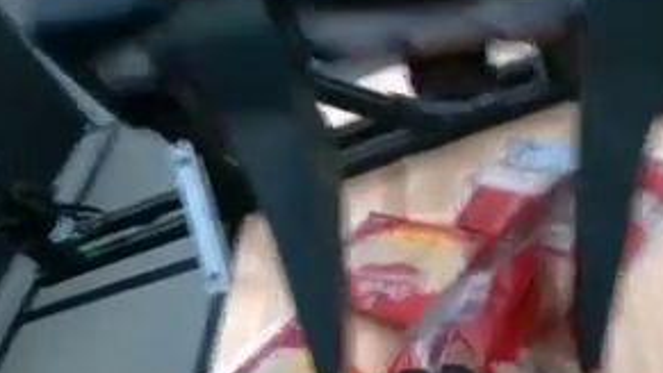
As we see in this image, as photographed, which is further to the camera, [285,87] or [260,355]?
[260,355]

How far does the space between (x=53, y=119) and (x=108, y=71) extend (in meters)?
3.436

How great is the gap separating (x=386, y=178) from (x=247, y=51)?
56.7cm

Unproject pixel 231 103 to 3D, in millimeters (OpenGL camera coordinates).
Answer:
(-21, 17, -159)

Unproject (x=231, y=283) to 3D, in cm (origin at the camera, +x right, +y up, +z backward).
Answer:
(-9.6, -9.4, -70.7)

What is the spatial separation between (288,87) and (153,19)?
0.033 meters

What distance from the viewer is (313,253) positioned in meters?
0.150

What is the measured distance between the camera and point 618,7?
14.1 cm

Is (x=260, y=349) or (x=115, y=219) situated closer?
(x=260, y=349)

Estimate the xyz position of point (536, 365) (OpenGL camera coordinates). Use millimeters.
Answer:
(36, -32, -127)

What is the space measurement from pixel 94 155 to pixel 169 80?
353.7 cm

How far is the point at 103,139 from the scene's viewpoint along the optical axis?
361.7 centimetres

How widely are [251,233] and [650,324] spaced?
415mm

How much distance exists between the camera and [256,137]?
6.20 inches

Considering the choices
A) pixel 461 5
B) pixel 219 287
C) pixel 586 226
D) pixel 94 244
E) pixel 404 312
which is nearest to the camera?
pixel 586 226

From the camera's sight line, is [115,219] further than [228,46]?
Yes

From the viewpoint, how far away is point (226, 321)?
2.177 ft

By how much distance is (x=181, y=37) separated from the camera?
0.159 meters

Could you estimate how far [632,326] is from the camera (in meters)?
0.463

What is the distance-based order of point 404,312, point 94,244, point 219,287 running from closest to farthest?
point 404,312 < point 219,287 < point 94,244

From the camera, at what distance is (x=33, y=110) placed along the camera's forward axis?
10.746 feet

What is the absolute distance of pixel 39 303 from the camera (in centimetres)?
260.6

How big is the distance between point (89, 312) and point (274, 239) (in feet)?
7.960
